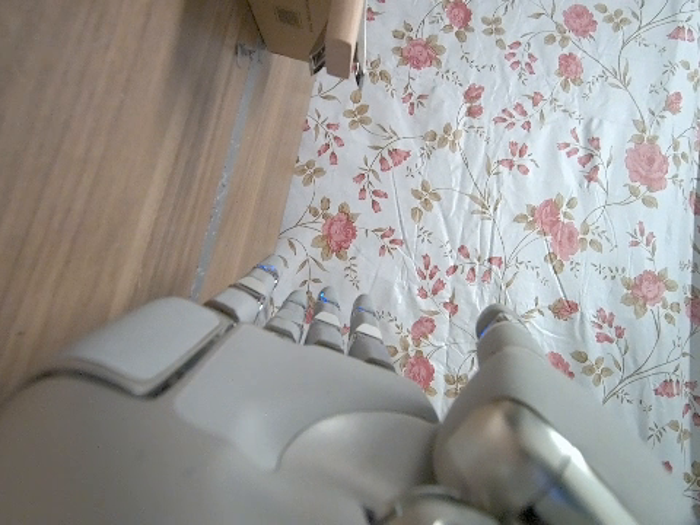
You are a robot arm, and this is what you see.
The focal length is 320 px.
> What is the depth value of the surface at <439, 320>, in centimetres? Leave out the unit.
52.7
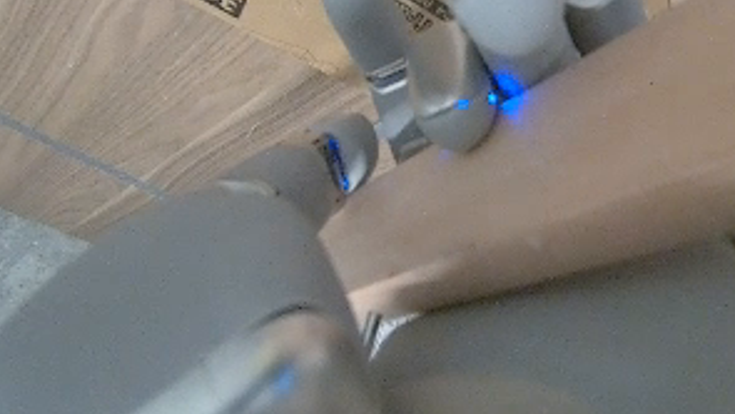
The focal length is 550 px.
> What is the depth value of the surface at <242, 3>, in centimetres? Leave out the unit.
28.4
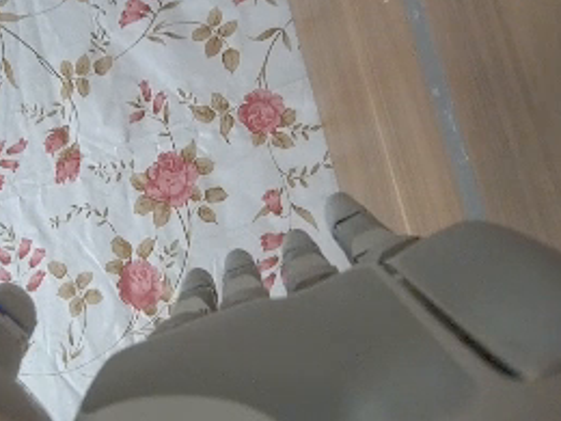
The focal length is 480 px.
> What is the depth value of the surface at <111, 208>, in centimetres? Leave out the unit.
49.8
